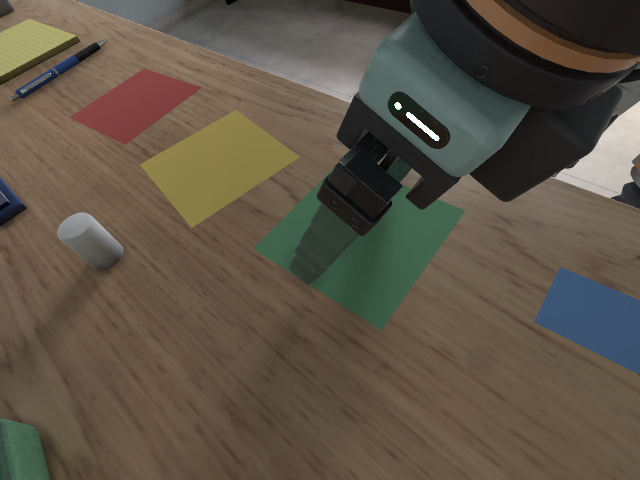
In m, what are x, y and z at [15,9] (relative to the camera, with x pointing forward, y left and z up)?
(0.620, 0.512, 0.388)

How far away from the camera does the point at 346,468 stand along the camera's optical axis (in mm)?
165

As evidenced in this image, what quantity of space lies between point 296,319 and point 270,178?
121 mm

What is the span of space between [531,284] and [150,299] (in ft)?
0.74

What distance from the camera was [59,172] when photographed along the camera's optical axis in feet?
1.08

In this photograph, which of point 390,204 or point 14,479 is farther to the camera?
point 14,479

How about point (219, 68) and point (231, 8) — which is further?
point (231, 8)

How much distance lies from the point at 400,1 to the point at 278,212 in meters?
2.00

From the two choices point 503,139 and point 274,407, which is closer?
point 503,139

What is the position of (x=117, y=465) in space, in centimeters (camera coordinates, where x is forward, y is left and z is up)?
(17.9, 9.8, -10.9)

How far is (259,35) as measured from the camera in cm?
236.8

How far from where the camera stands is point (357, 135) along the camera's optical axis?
0.12 m

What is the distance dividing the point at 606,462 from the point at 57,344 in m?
0.29

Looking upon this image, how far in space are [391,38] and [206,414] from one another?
7.26 inches

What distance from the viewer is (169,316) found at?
224 millimetres

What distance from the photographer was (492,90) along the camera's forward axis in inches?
3.50

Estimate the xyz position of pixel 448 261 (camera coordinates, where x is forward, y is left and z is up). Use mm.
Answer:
(220, -77, -13)

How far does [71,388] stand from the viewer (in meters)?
0.21

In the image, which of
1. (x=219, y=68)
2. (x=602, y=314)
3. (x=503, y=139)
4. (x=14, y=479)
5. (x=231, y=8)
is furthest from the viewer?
(x=231, y=8)

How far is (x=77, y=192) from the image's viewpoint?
308mm

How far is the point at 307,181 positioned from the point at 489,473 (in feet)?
0.67

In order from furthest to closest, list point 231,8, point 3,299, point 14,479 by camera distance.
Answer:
point 231,8 > point 3,299 > point 14,479

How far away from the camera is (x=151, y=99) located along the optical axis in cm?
38.1
